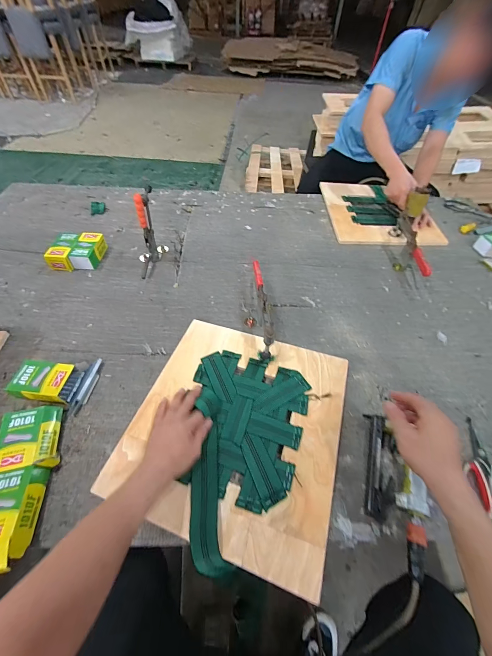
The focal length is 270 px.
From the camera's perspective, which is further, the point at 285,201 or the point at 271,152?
the point at 271,152

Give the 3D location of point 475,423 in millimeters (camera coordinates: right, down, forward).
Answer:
(494, 207, 589)

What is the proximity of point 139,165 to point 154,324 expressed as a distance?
2.311m

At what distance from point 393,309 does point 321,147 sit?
1466 mm

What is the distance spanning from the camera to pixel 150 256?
0.868m

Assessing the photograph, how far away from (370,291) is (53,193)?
1279 mm

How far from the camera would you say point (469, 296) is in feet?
2.740

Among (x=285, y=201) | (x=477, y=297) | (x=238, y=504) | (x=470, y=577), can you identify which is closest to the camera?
(x=470, y=577)

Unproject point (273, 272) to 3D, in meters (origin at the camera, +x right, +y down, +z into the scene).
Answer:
(0.087, -0.175, 0.856)

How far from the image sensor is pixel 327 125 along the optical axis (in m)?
1.761

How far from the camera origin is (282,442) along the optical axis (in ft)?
1.762

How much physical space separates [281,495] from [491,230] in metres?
1.255

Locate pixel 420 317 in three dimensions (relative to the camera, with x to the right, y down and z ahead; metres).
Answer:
(0.491, -0.030, 0.770)

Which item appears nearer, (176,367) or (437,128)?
(176,367)

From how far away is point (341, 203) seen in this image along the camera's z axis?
109.7 centimetres

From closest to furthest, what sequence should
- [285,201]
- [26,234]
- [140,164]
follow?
[26,234] → [285,201] → [140,164]

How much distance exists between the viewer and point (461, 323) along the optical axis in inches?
29.94

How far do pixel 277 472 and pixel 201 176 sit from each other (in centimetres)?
248.1

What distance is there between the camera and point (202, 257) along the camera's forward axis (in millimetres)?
896

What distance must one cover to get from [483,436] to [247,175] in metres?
2.278

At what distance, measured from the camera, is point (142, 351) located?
2.184 feet

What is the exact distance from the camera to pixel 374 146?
3.419 ft

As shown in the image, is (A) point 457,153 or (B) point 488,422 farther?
(A) point 457,153
